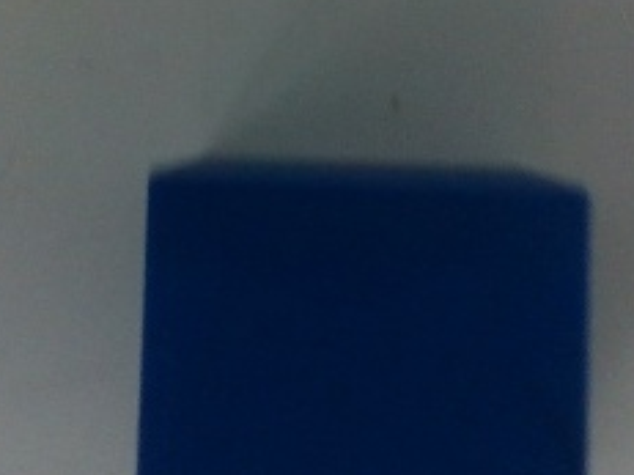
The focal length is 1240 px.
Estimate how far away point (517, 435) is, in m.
0.133
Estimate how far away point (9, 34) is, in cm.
18.7
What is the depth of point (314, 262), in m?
0.134
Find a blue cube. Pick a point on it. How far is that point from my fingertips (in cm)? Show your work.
Where the fingertips would meet: pixel (327, 426), depth ≈ 11.9 cm
Blue cube: pixel (369, 369), depth ≈ 13.3 cm
Forward = object depth - fingertip depth = 13.3 - 11.9 = 1.4 cm
Right of the fingertips ≈ 0.5 cm
Down from the fingertips ≈ -0.2 cm
Total distance = √(forward² + right² + down²) = √(1.4² + 0.5² + (-0.2)²) = 1.5 cm
